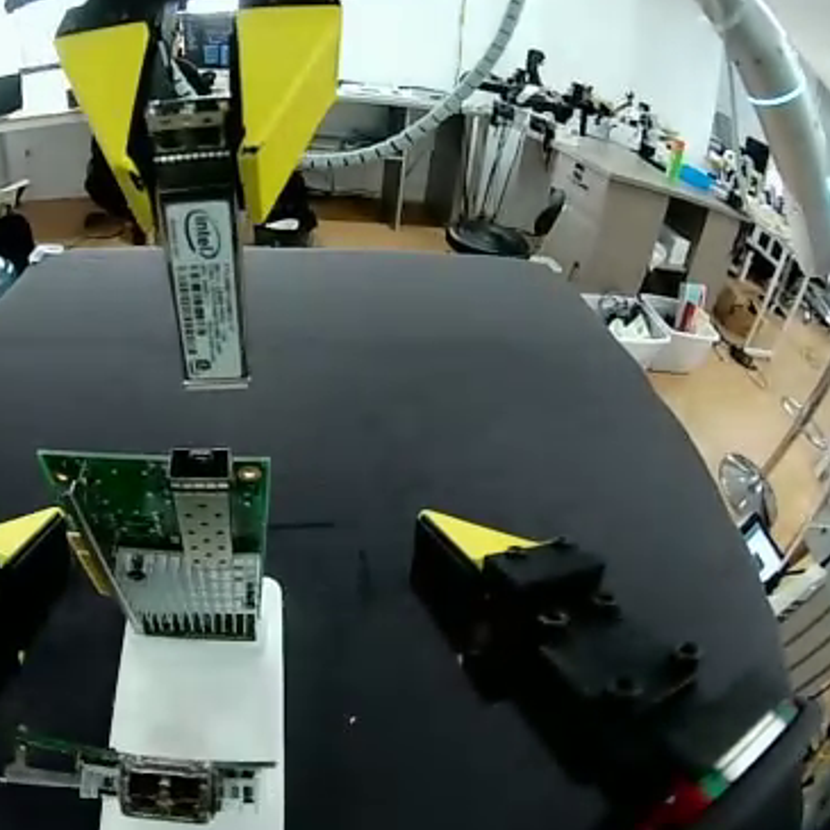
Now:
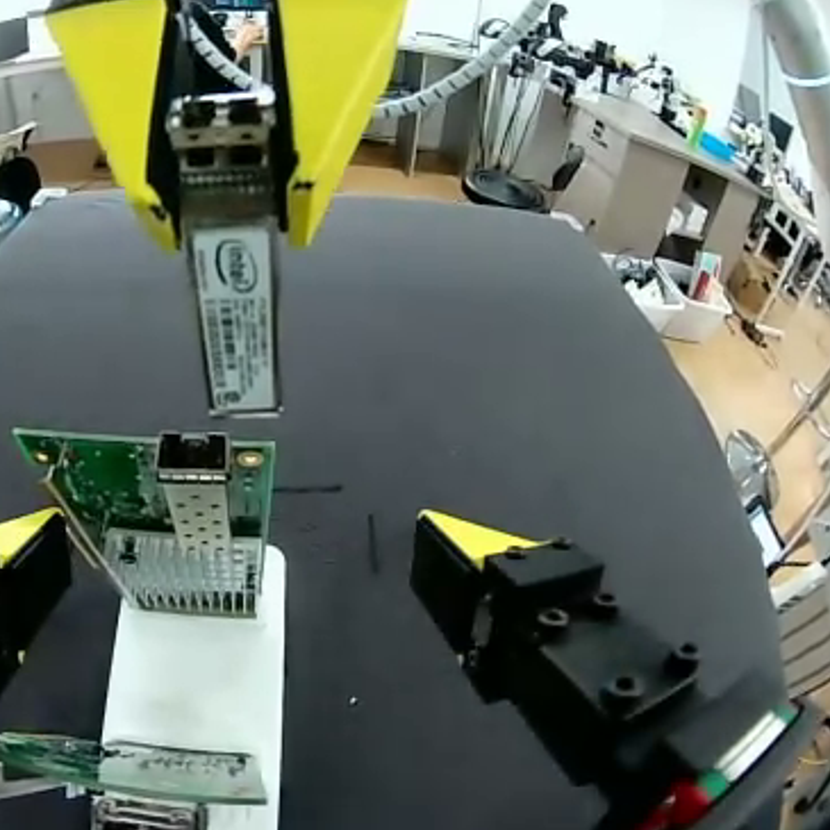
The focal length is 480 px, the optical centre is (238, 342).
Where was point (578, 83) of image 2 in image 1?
[558, 127]
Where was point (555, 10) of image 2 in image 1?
[534, 56]
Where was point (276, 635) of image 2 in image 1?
[275, 658]
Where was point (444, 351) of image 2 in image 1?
[429, 388]
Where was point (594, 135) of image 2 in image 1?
[575, 178]
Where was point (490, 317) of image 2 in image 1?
[473, 355]
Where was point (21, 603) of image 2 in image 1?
on the gripper
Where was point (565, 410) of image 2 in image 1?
[549, 436]
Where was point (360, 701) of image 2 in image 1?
[359, 720]
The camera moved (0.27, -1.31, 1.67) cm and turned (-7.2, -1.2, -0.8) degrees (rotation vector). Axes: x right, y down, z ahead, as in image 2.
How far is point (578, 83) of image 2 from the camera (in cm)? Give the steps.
In image 1: (558, 127)
Lens distortion: too large to triangulate
Depth ≈ 136.9 cm
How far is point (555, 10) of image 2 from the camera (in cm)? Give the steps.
In image 1: (534, 56)
Lens distortion: too large to triangulate
Depth ≈ 133.5 cm
